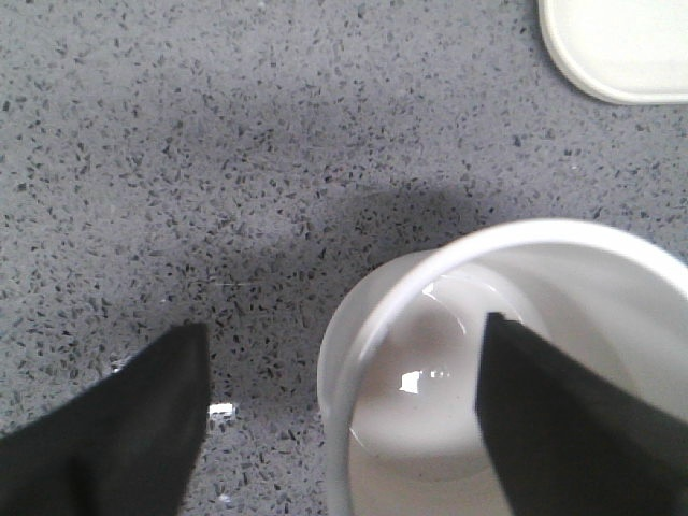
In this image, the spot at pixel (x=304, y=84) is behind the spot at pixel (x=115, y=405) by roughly 0.109 metres.
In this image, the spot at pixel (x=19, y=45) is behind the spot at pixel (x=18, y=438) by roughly 0.108 metres.
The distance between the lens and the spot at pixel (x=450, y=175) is 0.195 metres.
